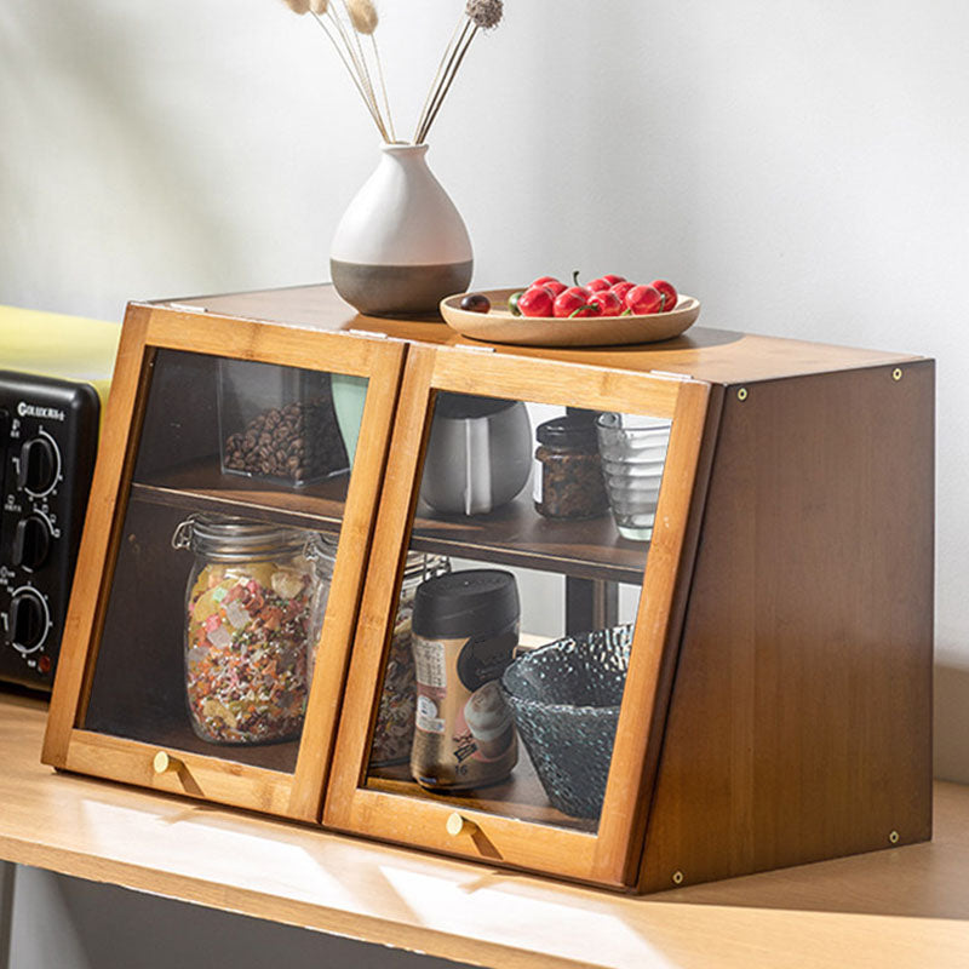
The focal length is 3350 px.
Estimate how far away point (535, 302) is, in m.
2.54
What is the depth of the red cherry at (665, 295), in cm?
258.1
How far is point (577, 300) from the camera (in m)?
2.54
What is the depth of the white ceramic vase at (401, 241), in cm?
263.6
